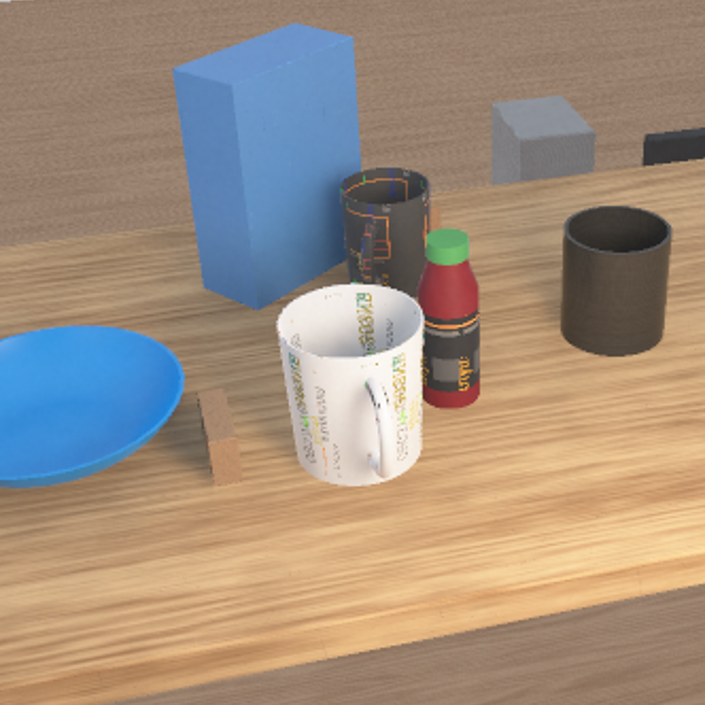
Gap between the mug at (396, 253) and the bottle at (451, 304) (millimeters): 97
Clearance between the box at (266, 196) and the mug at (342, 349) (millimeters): 165
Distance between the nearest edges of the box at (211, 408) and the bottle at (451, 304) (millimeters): 142
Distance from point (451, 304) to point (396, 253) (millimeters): 167
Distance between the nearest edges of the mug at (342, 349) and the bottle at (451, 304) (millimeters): 23
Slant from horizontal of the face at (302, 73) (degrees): 90
